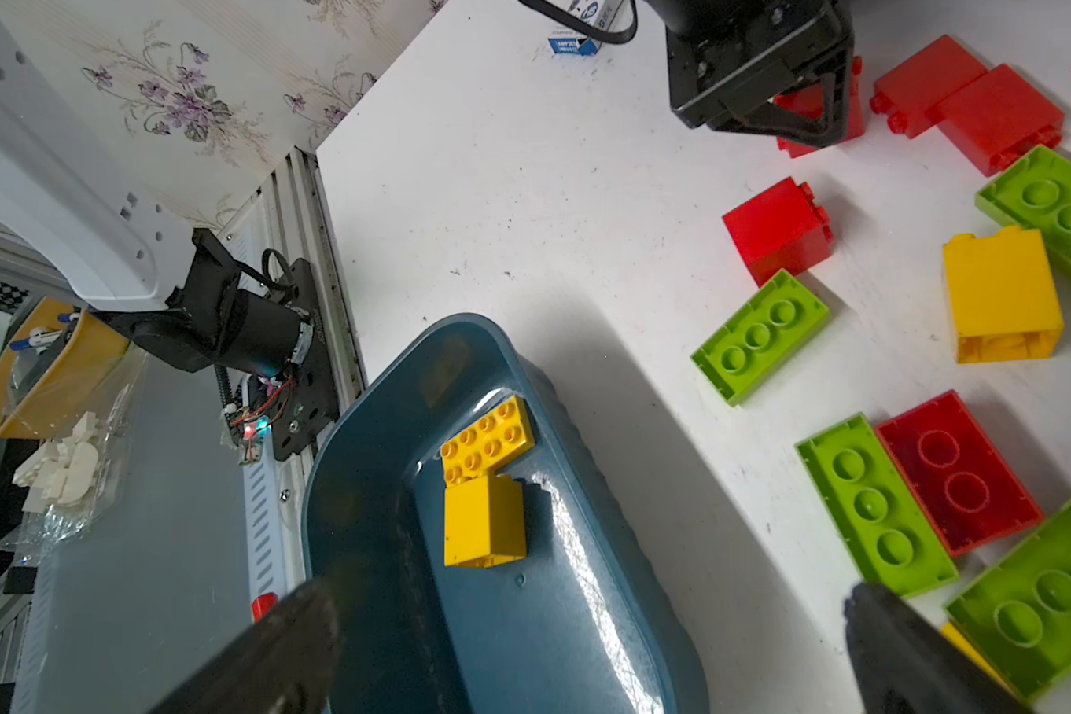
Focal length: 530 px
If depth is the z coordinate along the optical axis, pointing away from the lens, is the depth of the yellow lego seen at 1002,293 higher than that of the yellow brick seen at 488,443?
no
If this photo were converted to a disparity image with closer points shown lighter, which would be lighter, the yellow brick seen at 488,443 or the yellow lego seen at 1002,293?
the yellow lego
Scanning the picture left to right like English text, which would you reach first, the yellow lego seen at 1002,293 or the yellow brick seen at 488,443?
the yellow brick
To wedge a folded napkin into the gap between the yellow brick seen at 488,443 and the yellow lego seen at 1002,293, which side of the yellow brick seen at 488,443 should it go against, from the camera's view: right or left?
right
